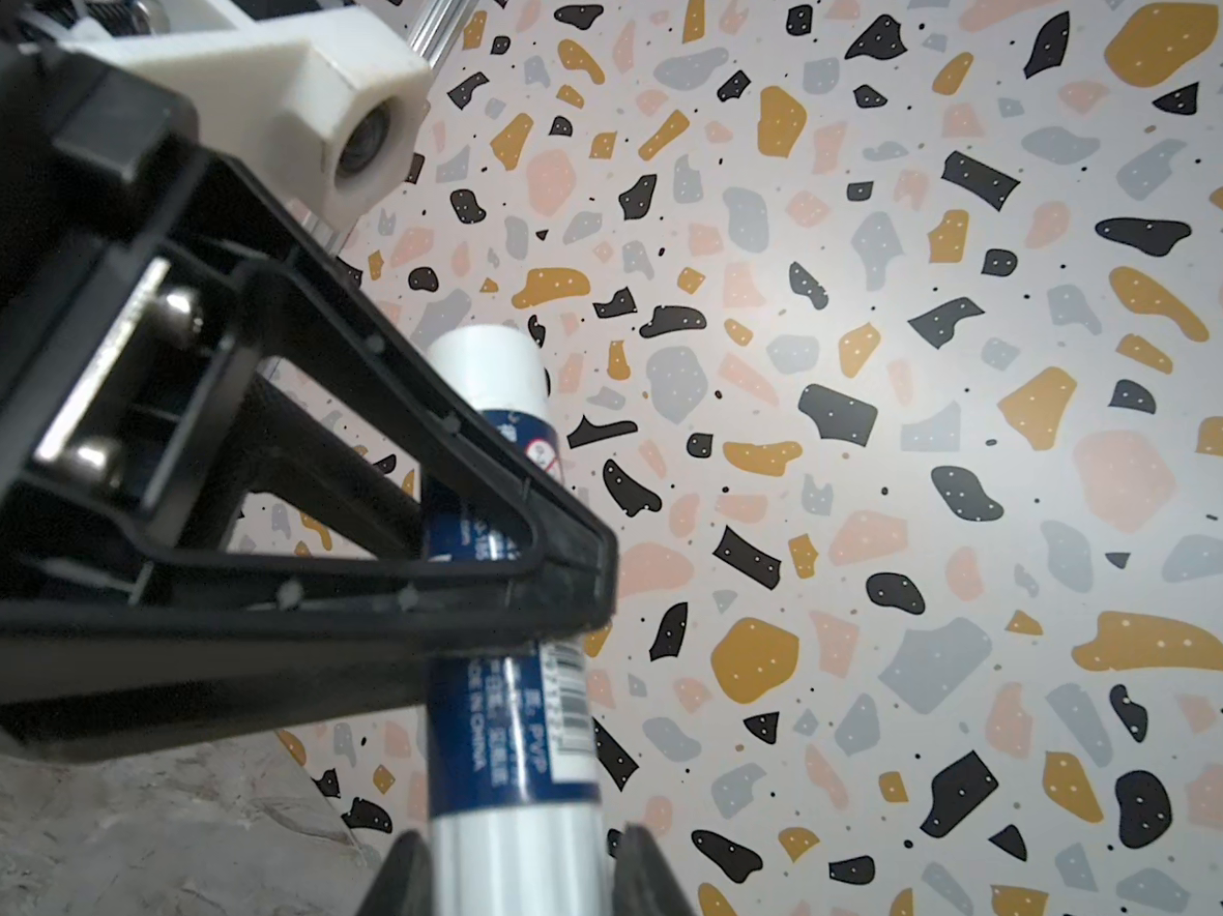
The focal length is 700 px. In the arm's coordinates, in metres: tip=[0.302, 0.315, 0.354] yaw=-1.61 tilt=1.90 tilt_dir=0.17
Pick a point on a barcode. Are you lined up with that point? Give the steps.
Barcode: at (566, 702)
Spot straight below the gripper: (514, 864)
Gap right in the image ≈ -0.003 m
Gap up in the image ≈ 0.007 m
Image right, in the arm's axes = (cos(yaw), sin(yaw)) = (cos(-1.61), sin(-1.61)) = (-0.039, -0.999)
Image up, in the arm's axes = (-sin(yaw), cos(yaw)) = (0.999, -0.039)
Move = gap right × image right + gap up × image up = -0.003 × (-0.039, -0.999) + 0.007 × (0.999, -0.039) = (0.007, 0.003) m
Target = tip + move = (0.302, 0.315) + (0.007, 0.003) = (0.309, 0.318) m
Length of the move = √(0.007² + 0.003²) = 0.008 m
Lined up (within 0.02 m)? 0.008 < 0.02, so yes
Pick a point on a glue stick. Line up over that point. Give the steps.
Glue stick: at (510, 743)
Spot straight below the gripper: (514, 864)
Gap right in the image ≈ -0.009 m
Gap up in the image ≈ 0.001 m
Image right, in the arm's axes = (cos(yaw), sin(yaw)) = (cos(-1.61), sin(-1.61)) = (-0.039, -0.999)
Image up, in the arm's axes = (-sin(yaw), cos(yaw)) = (0.999, -0.039)
Move = gap right × image right + gap up × image up = -0.009 × (-0.039, -0.999) + 0.001 × (0.999, -0.039) = (0.001, 0.009) m
Target = tip + move = (0.302, 0.315) + (0.001, 0.009) = (0.303, 0.324) m
Length of the move = √(0.001² + 0.009²) = 0.009 m
Lined up before moving (within 0.02 m)? 0.009 < 0.02, so yes
